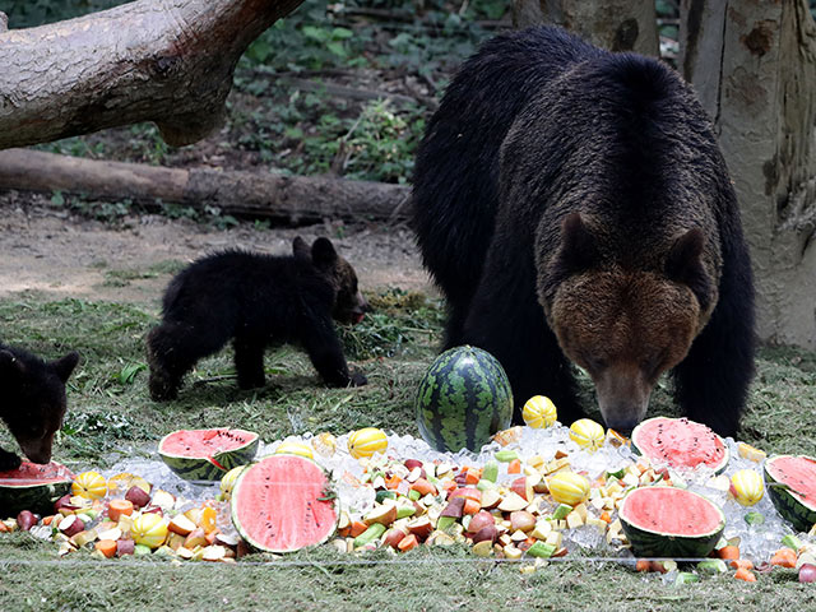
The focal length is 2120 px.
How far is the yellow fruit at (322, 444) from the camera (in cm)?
926.6
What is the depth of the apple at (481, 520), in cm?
783.2
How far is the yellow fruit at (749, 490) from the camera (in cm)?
836.7
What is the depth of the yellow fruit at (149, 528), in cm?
778.1
